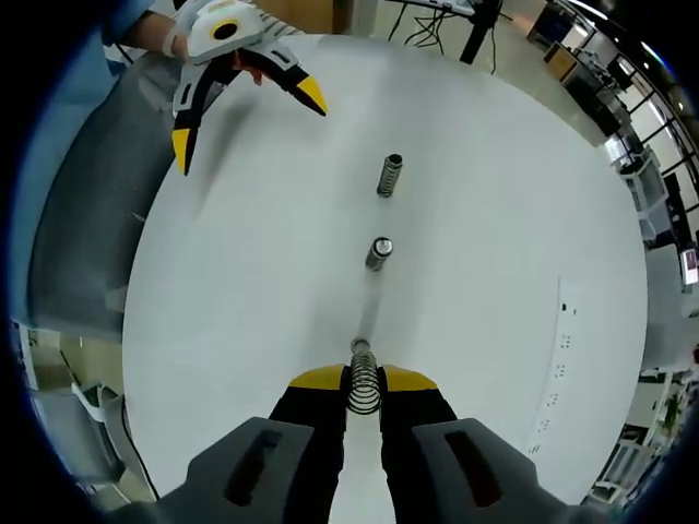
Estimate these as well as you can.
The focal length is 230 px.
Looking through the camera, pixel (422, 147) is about 24.9 cm away.
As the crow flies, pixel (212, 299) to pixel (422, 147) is 29.2 cm.
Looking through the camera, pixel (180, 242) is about 20.8 cm away.
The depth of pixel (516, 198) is 24.7 cm.
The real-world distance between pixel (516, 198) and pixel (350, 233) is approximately 22.8 cm.
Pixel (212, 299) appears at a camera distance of 20.0 cm.
